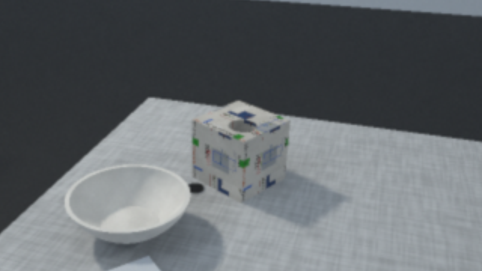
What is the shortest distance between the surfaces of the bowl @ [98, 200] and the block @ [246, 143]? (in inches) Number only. 2.0
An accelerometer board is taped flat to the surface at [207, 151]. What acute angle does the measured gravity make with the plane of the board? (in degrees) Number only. 0
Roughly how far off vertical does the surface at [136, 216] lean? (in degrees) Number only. 90
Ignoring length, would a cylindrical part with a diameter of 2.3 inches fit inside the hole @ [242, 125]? no
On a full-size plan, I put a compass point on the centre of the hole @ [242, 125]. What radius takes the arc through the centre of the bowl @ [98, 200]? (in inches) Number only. 5.2
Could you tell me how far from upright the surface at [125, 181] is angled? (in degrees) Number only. 37
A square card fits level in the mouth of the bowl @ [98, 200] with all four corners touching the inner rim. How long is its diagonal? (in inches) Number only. 4.1
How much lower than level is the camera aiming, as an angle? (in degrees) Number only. 26
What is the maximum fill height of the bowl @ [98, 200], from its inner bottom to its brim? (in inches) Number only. 1.2
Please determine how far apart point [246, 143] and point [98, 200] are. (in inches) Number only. 5.9
